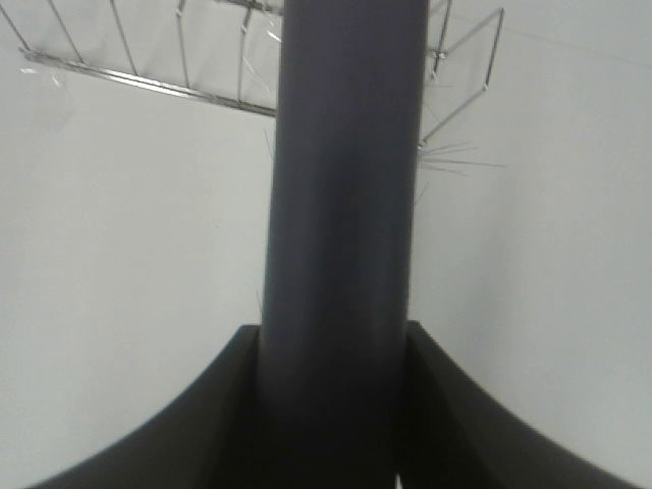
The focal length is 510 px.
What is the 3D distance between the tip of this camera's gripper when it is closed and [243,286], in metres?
0.258

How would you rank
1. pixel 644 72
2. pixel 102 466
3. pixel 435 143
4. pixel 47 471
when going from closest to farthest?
pixel 102 466
pixel 47 471
pixel 435 143
pixel 644 72

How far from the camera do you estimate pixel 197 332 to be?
362 mm

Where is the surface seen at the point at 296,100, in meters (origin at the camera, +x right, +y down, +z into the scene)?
(-0.006, -0.025, 0.099)

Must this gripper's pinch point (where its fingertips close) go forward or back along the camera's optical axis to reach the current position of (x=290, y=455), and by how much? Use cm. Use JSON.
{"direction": "back", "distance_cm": 2.5}

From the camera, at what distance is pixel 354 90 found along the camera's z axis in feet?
0.315

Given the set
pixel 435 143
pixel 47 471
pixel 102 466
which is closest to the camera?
pixel 102 466

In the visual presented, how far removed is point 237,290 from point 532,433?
1.016 feet

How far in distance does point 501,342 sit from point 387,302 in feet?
1.100

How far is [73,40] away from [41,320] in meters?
0.198

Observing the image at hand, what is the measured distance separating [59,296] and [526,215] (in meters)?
0.354

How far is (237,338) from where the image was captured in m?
0.106

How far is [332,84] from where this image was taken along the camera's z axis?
3.79 inches

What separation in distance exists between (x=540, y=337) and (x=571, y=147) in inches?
6.28

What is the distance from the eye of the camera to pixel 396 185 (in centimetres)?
10.0

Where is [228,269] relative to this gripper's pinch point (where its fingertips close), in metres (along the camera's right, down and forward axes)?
(-0.071, 0.000, 0.250)

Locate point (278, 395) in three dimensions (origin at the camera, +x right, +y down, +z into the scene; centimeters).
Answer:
(-0.9, 3.2, 9.7)

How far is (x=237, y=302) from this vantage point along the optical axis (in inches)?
14.52

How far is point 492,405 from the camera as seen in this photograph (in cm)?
8.3

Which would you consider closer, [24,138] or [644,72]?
[24,138]

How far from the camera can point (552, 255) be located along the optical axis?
1.364 feet

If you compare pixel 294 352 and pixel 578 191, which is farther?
pixel 578 191

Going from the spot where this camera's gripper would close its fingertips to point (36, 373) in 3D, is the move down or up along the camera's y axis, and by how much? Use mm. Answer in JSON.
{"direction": "down", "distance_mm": 66}

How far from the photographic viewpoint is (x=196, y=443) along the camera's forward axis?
71 millimetres

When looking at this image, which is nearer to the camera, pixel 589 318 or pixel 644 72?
pixel 589 318

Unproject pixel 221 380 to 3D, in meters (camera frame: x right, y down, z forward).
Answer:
(-0.018, 0.027, 0.089)

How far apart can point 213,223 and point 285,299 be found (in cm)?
28.5
